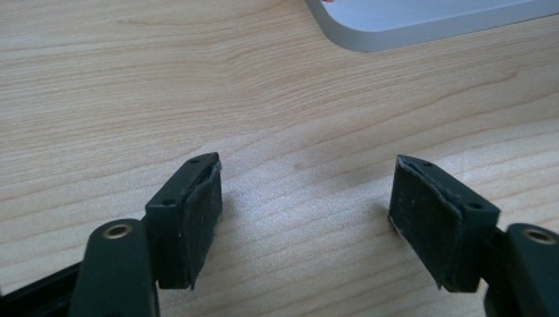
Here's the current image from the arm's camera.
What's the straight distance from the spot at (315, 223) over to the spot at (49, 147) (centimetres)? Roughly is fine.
~12 centimetres

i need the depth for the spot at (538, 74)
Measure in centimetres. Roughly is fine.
~14 centimetres

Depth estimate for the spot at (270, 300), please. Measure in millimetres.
~93 millimetres

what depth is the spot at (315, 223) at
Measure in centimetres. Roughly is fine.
~11 centimetres

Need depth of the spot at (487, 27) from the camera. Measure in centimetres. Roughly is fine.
~16 centimetres

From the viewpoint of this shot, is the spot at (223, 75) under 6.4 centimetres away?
no

